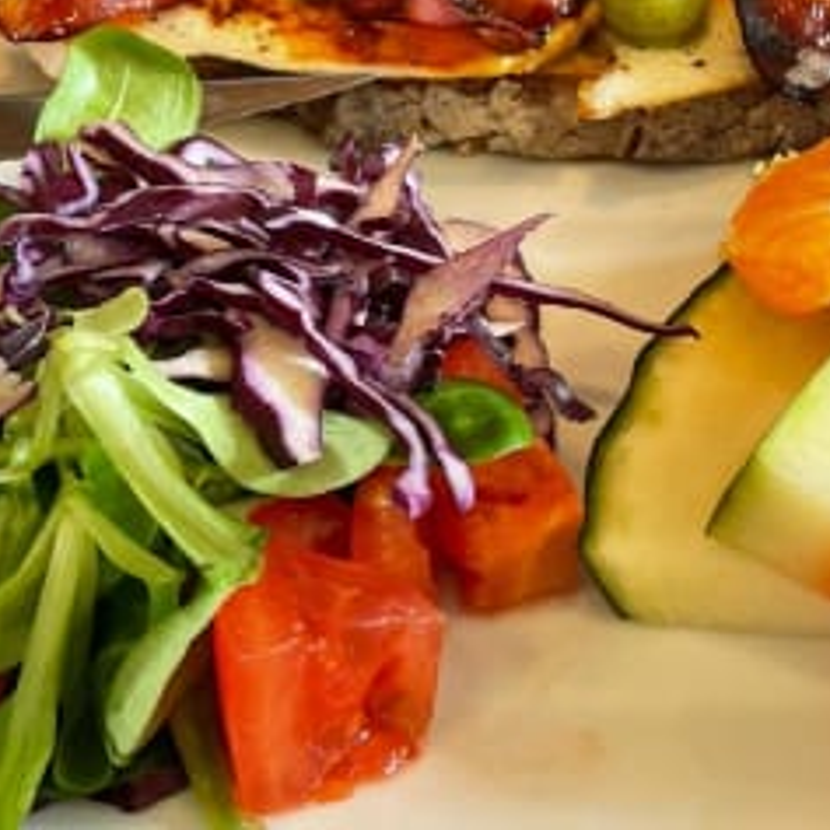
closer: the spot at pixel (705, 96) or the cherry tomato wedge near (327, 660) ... the cherry tomato wedge near (327, 660)
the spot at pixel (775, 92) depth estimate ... 60 cm
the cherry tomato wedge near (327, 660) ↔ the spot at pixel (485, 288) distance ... 7 cm
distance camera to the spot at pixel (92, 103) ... 56 cm
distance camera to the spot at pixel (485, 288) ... 52 cm
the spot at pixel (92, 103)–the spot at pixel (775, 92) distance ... 13 cm
